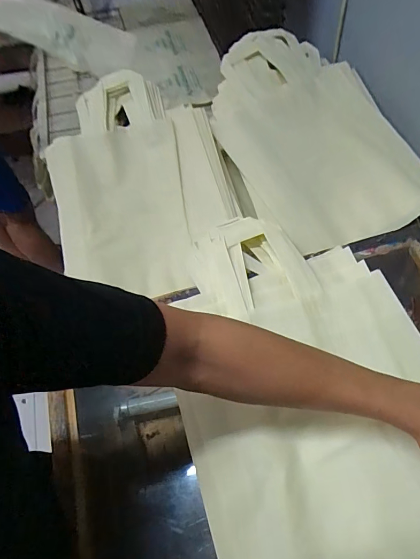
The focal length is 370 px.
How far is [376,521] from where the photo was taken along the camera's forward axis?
33.3 cm

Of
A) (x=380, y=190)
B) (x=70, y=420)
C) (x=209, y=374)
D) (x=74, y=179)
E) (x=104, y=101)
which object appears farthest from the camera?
(x=104, y=101)

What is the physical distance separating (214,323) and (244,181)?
1.711 feet

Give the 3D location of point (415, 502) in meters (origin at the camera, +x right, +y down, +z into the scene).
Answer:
(0.211, 0.229, 0.328)

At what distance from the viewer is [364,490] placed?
1.156 ft

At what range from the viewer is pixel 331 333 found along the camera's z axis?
0.485 m

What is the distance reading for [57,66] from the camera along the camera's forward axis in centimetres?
156.2

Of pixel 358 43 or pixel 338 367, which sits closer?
pixel 338 367

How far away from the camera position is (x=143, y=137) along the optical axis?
2.764ft

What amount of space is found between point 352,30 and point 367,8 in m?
0.057

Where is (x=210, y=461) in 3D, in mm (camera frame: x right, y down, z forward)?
(-1, 216, 413)

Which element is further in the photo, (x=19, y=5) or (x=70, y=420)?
(x=19, y=5)

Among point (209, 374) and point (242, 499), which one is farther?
point (242, 499)

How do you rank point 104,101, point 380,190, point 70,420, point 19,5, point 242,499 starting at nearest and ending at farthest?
point 242,499 → point 70,420 → point 380,190 → point 104,101 → point 19,5

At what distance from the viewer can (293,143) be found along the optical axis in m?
0.839

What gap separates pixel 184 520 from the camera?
455 millimetres

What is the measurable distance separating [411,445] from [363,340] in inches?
5.83

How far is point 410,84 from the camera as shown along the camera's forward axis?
94.9 cm

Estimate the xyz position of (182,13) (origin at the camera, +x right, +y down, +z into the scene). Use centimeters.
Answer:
(-9.6, -106.8, 177.3)

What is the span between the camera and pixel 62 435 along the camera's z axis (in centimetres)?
46.5

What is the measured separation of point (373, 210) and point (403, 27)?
0.491 meters

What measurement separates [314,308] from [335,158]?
1.444ft

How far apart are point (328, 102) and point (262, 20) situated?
488mm
